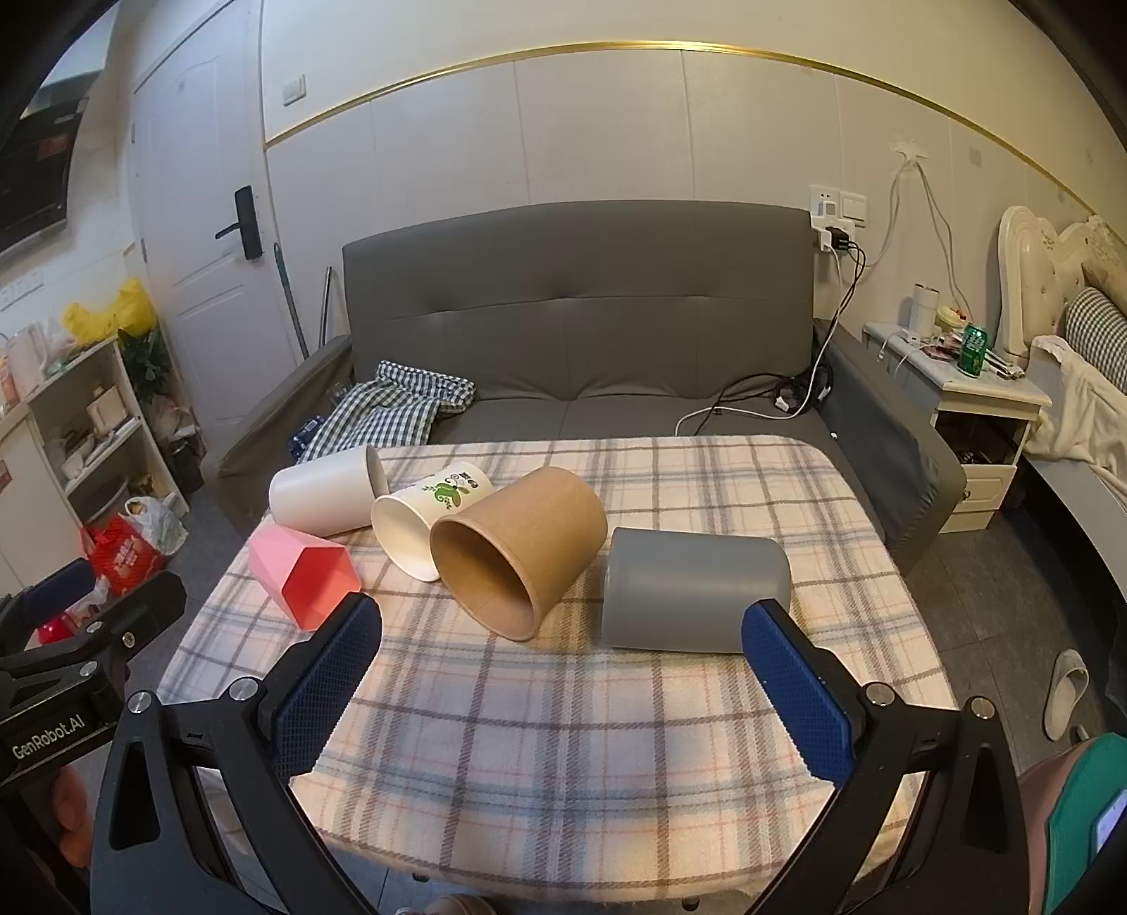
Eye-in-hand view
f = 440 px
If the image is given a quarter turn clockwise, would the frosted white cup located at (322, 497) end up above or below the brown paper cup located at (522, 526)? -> above
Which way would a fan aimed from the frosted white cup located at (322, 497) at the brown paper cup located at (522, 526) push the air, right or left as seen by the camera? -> right
